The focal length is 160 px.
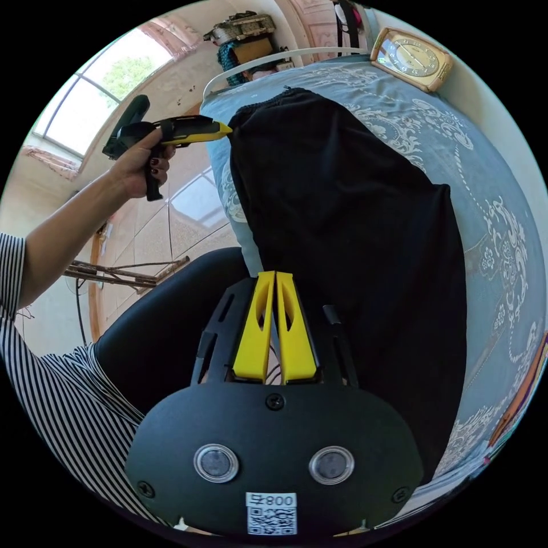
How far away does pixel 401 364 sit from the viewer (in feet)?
0.517

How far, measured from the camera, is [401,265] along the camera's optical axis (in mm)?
177

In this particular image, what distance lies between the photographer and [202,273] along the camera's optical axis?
25.2cm

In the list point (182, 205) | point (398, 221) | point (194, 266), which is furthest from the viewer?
point (182, 205)

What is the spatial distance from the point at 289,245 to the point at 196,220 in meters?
1.174

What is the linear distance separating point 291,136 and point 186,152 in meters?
2.033

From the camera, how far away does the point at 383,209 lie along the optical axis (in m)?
0.196

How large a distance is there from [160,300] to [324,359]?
261mm

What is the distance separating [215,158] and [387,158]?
0.394 meters

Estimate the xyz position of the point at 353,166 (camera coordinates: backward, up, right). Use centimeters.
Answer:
(-21.2, 18.9, 13.5)

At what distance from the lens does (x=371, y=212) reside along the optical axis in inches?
7.92

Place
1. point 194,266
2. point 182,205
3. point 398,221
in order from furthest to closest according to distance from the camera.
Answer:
point 182,205 > point 194,266 > point 398,221

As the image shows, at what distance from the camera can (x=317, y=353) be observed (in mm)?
66

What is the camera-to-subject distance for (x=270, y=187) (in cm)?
25.0

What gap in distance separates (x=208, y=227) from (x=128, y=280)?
74.5 cm

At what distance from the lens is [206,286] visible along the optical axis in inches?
9.77

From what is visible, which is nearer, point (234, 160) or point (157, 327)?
point (157, 327)

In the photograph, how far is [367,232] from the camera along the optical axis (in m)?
0.201

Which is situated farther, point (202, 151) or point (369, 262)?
point (202, 151)

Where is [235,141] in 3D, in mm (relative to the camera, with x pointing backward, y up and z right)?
(-258, 285, -78)

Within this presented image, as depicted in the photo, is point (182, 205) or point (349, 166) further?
point (182, 205)

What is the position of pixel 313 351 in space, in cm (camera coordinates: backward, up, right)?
(-6.8, -3.3, 1.8)
